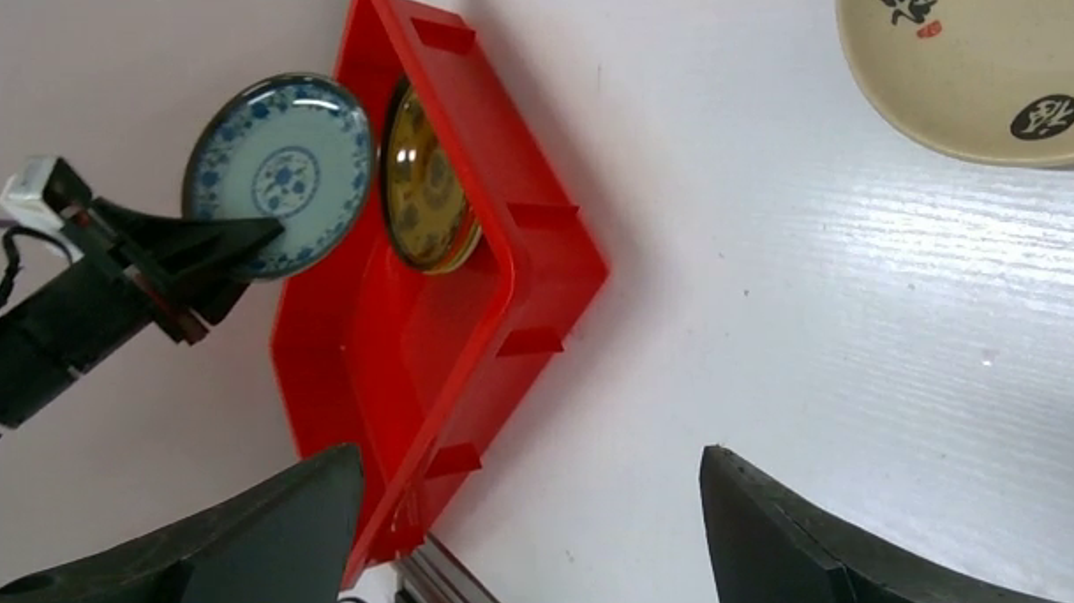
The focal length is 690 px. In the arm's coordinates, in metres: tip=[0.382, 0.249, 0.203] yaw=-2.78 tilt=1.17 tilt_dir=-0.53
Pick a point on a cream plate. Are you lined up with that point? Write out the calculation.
Cream plate: pixel (981, 50)
Going straight down, the gripper lands at: (953, 403)
Error right in the image ≈ 0.008 m
Error up in the image ≈ 0.120 m
Image right, in the arm's axes = (cos(yaw), sin(yaw)) = (cos(-2.78), sin(-2.78)) = (-0.935, -0.354)
Image up, in the arm's axes = (-sin(yaw), cos(yaw)) = (0.354, -0.935)
Move = error right · image right + error up · image up = 0.008 · (-0.935, -0.354) + 0.120 · (0.354, -0.935) = (0.035, -0.115) m
New position = tip + move = (0.382, 0.249) + (0.035, -0.115) = (0.417, 0.134) m
Length of the move = √(0.035² + (-0.115)²) = 0.120 m
Lined up (within 0.02 m)? 0.120 ≥ 0.02, so no
